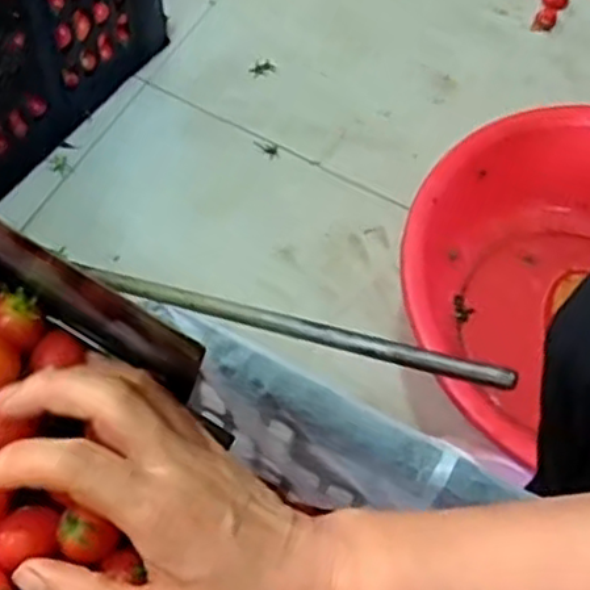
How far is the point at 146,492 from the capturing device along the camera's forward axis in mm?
302

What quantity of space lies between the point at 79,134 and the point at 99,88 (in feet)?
0.17

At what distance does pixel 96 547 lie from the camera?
1.042ft

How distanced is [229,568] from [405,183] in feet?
2.02

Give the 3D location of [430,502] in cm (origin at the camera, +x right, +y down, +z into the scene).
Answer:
(7.1, 11.0, 47.1)

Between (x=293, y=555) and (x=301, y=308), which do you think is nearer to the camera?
(x=293, y=555)

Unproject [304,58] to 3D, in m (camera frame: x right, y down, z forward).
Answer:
(0.010, -0.256, 0.902)

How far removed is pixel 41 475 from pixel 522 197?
2.067ft

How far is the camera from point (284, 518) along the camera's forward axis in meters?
0.34

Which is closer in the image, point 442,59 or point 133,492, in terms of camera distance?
point 133,492

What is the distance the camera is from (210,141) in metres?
0.85

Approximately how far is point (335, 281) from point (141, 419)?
0.51 metres

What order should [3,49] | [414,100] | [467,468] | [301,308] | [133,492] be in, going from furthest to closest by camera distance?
[414,100]
[301,308]
[3,49]
[467,468]
[133,492]

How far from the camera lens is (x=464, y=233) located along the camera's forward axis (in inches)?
32.15

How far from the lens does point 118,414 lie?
309mm

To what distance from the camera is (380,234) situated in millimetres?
836

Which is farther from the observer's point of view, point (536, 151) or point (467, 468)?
point (536, 151)

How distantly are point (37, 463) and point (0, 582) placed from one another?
2.22 inches

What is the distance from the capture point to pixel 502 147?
0.78 m

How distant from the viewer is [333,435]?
48.5 centimetres

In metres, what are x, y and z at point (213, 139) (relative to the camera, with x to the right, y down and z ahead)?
(-0.084, -0.160, 0.855)

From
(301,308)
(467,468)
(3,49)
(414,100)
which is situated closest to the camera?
(467,468)

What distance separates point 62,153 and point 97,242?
0.11 meters
